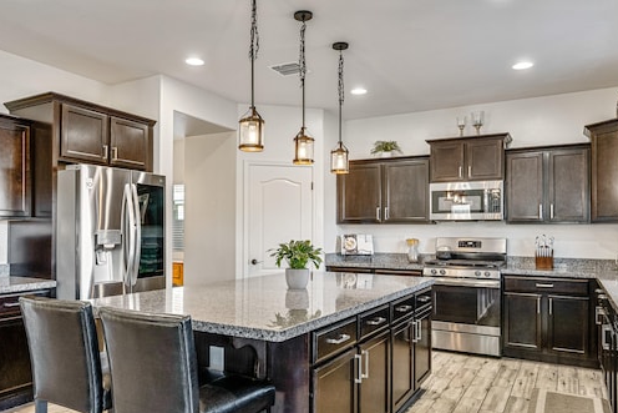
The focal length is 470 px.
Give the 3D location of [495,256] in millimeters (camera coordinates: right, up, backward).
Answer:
(2124, -578, -5567)

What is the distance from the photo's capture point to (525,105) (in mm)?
5571

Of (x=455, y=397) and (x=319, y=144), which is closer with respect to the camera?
(x=455, y=397)

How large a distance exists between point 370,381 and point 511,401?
1.66 meters

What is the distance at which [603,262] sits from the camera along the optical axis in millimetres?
5173

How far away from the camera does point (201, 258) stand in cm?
579

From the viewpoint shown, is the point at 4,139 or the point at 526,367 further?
the point at 526,367

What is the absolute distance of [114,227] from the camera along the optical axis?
12.2ft

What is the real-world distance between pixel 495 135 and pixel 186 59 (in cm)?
335

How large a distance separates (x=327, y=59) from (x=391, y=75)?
2.61 feet

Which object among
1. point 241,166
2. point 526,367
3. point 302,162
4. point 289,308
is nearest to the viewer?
point 289,308

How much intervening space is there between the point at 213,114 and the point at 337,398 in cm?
369

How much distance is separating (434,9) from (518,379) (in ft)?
10.5

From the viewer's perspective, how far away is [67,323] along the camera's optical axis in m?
1.79

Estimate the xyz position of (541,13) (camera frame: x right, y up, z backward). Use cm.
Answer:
(155, 129, -335)

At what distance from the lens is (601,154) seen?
484 cm

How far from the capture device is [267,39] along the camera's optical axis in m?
3.71

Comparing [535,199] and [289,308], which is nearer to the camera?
[289,308]

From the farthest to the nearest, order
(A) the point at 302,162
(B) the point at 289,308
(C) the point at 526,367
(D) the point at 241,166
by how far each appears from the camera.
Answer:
(D) the point at 241,166 → (C) the point at 526,367 → (A) the point at 302,162 → (B) the point at 289,308

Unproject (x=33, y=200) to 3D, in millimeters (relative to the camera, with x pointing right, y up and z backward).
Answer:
(-2234, 52, -3678)

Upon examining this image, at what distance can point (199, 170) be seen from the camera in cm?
585

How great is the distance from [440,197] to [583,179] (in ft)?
4.62

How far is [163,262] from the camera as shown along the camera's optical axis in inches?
169
